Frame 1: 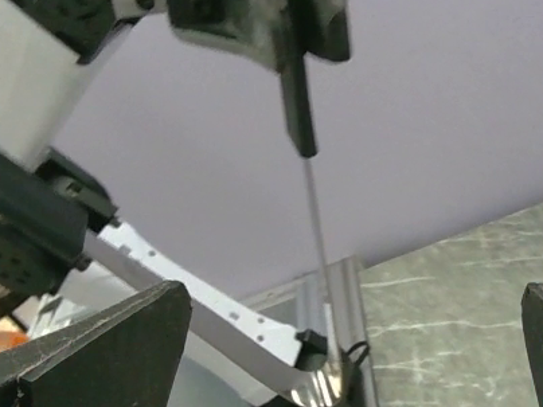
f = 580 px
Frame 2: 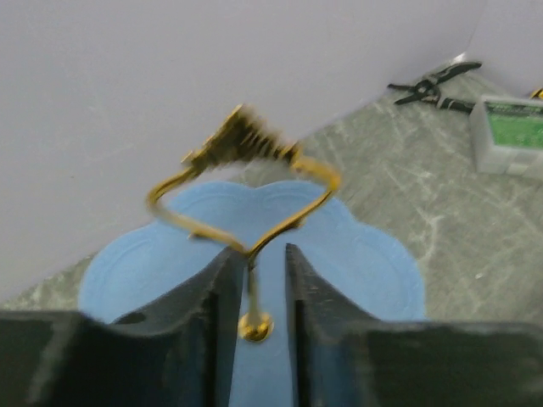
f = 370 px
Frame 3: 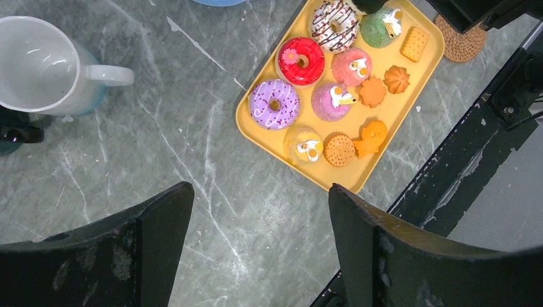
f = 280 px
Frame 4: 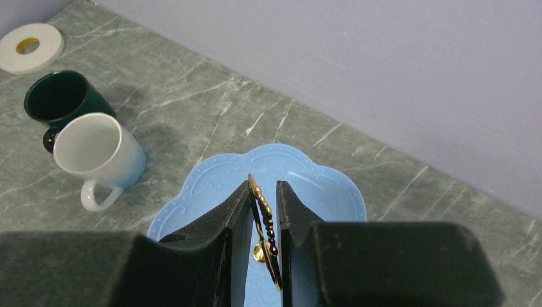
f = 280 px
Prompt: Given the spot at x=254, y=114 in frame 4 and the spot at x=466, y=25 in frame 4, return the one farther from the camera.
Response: The spot at x=254, y=114 in frame 4.

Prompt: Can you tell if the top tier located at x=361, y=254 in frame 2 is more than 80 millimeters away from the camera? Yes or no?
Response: Yes

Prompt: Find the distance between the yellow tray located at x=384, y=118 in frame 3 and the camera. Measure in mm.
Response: 429 millimeters from the camera.

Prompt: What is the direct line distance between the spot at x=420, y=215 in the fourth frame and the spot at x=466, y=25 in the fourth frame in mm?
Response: Around 259 millimeters, point to point.

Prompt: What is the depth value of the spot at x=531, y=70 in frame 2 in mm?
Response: Maybe 543 millimeters.

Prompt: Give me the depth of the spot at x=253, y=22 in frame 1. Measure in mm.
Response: 150 millimeters, roughly.

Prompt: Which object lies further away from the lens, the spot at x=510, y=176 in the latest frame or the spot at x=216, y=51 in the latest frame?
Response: The spot at x=216, y=51 in the latest frame, I'd say.

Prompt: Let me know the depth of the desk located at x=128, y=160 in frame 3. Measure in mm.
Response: Estimated at 360 millimeters.

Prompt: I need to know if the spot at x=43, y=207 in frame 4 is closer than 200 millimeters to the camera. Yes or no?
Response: No

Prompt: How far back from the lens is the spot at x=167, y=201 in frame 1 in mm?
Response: Its depth is about 789 millimeters.

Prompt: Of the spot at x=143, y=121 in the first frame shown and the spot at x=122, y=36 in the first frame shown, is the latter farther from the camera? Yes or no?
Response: No

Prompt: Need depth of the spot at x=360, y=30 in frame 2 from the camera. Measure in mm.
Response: The camera is 444 millimeters from the spot at x=360, y=30 in frame 2.

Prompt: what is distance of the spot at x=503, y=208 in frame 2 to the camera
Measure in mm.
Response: It's roughly 429 millimeters from the lens.

